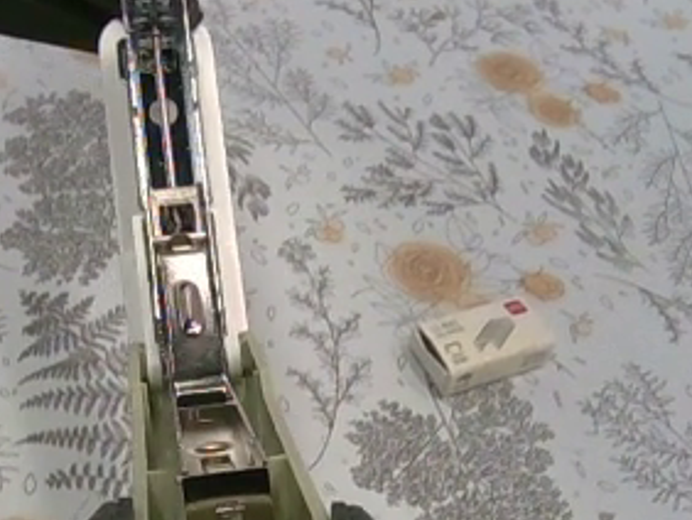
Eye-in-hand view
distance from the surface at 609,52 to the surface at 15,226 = 380 mm
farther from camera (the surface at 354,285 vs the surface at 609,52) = The surface at 609,52
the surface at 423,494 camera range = 381 mm
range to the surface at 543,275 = 481 mm
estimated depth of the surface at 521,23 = 642 mm
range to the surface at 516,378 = 432 mm
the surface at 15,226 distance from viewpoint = 453 mm
